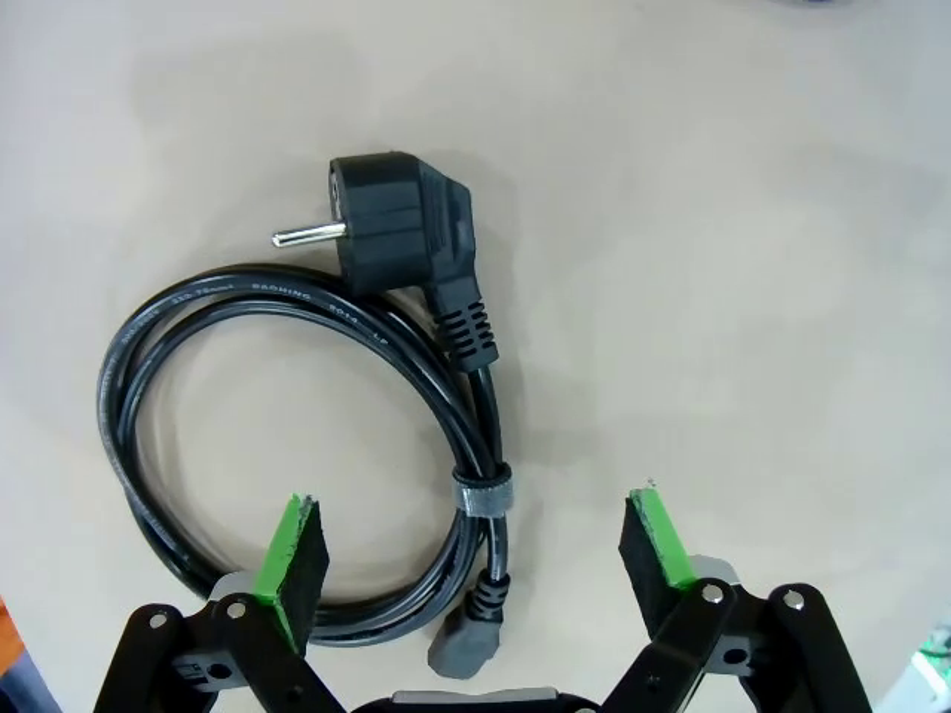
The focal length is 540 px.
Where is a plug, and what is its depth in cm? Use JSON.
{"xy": [401, 230], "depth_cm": 13.1}
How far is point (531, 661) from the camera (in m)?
0.211
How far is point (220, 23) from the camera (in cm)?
13.5
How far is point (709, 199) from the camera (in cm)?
15.2
